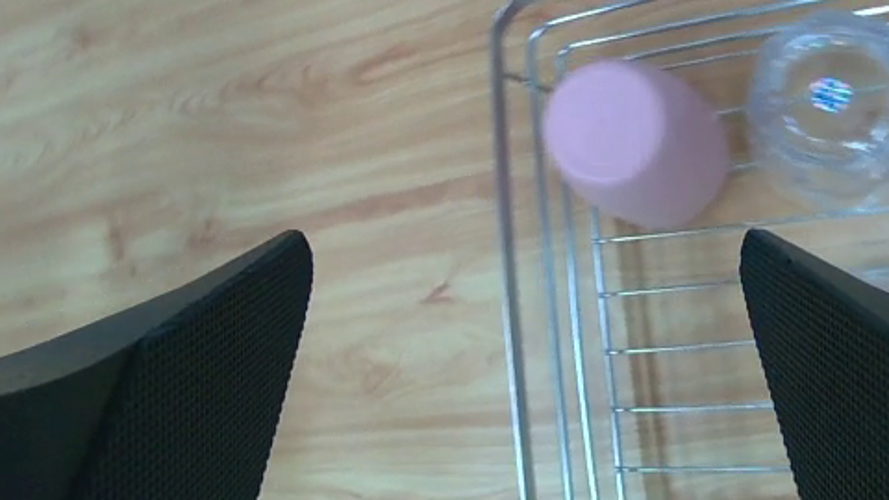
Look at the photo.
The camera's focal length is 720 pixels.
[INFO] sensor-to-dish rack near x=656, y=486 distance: 38.8 cm.
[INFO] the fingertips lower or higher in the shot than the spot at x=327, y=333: Higher.
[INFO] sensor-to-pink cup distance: 28.5 cm.
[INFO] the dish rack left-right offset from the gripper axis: Right by 6.9 cm.
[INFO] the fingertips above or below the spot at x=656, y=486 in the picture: Above.
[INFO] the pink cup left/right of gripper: Right.
